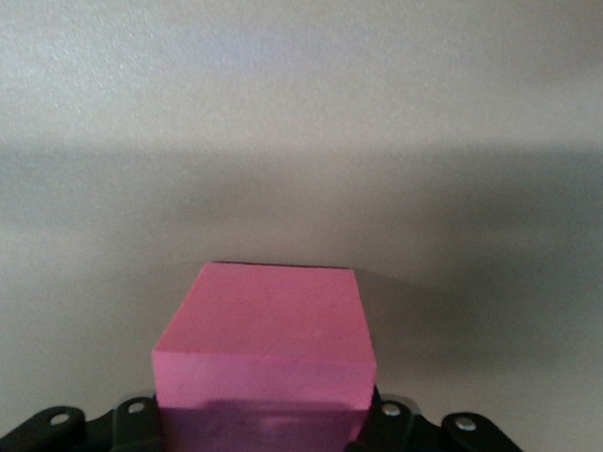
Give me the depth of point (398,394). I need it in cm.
17.5 cm
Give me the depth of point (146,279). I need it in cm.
16.1 cm
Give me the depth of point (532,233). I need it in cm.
15.7 cm
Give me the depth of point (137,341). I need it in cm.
16.8 cm
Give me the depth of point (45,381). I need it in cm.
17.3 cm
